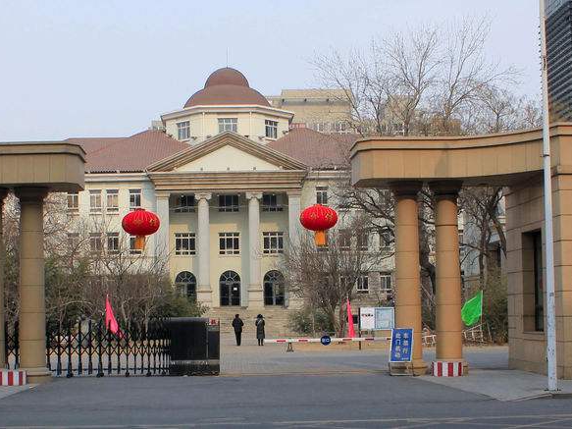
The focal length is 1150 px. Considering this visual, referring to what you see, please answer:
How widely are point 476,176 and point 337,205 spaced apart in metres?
31.0

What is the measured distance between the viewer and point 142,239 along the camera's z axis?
90.4 feet

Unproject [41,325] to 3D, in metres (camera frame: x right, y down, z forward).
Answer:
(-5.22, 2.37, 24.49)

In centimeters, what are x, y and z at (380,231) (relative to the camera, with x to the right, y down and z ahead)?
(422, 75, 5212)

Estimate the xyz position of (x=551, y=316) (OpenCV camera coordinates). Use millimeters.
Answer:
(4806, 1847, 21147)

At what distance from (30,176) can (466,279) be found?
44261mm

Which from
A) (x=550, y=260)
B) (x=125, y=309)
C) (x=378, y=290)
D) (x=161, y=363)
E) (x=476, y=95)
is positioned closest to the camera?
(x=550, y=260)

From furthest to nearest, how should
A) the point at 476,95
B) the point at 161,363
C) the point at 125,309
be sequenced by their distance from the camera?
the point at 125,309 → the point at 476,95 → the point at 161,363

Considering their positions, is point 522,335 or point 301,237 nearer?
point 522,335

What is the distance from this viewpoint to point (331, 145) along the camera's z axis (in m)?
68.6

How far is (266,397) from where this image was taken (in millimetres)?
20458

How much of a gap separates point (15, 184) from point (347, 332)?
1324 inches

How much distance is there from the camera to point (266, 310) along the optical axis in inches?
3106

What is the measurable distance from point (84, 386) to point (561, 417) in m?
10.4

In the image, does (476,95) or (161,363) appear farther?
(476,95)

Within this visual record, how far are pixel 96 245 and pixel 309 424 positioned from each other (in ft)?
161

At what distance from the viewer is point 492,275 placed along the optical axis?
49827mm

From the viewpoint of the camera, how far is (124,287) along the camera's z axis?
58995mm

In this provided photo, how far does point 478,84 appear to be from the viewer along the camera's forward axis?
4841 cm

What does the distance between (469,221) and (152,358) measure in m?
28.3

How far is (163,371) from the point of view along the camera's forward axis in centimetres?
2685

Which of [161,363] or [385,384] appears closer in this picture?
[385,384]

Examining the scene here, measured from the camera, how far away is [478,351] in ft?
132
